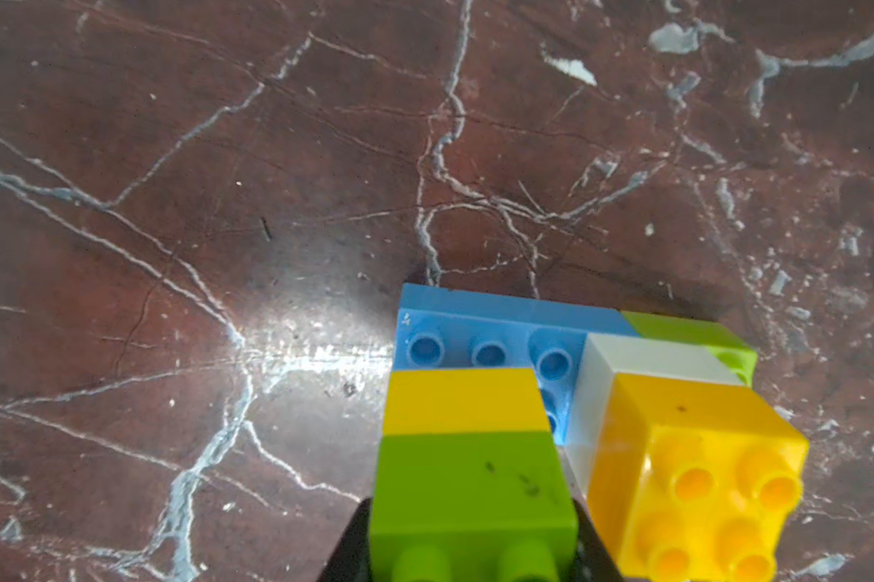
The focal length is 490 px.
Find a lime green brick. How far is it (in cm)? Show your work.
Pixel: (475, 524)
Opposite edges: (370, 561), (572, 554)
Size in the image = √((572 − 370)² + (561 − 554)²) = 202 px
Physical size ≈ 3.1 cm
Distance from the camera = focal length × physical size / size in the image = 490 × 3.1 / 202 = 7.5 cm
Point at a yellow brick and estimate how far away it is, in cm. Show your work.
Pixel: (437, 401)
Opposite edges: (386, 403), (541, 399)
Size in the image = √((541 − 386)² + (403 − 399)²) = 155 px
Physical size ≈ 3.1 cm
Distance from the camera = focal length × physical size / size in the image = 490 × 3.1 / 155 = 9.8 cm
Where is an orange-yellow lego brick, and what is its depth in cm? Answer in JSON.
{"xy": [696, 488], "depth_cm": 9.1}
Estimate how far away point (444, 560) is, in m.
0.07
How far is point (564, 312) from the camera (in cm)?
13.3
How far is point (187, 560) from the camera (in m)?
0.15
